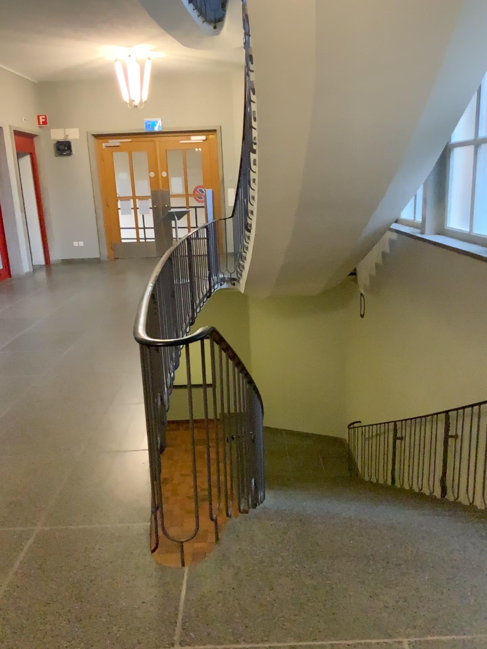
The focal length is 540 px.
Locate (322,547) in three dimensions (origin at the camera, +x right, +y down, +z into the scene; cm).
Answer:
(32, 91, 212)

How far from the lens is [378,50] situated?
10.4ft

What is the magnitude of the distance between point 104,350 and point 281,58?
110 inches

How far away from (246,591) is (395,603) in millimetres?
520

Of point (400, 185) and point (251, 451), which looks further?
point (400, 185)

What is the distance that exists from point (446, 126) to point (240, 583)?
3523 millimetres

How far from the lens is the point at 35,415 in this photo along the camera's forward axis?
138 inches

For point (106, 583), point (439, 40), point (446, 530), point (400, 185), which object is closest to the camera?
point (106, 583)

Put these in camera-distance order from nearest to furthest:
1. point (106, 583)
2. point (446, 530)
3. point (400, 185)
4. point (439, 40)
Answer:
point (106, 583)
point (446, 530)
point (439, 40)
point (400, 185)

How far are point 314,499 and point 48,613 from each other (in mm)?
1870

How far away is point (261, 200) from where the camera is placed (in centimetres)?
482

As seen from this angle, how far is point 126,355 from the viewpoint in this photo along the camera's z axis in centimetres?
460

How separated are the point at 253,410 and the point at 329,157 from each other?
216cm

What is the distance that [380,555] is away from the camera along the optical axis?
2.07 meters

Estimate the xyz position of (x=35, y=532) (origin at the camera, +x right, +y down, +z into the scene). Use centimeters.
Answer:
(-89, 92, 231)

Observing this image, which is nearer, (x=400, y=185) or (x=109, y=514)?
(x=109, y=514)

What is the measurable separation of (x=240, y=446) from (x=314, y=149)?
2339 millimetres

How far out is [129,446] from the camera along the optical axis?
9.93 feet

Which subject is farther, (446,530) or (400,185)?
(400,185)

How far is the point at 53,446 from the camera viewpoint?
121 inches

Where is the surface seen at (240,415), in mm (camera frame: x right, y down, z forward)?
(-9, 577, 3145)

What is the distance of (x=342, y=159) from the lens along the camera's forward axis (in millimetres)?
4281

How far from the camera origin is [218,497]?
2.21 metres
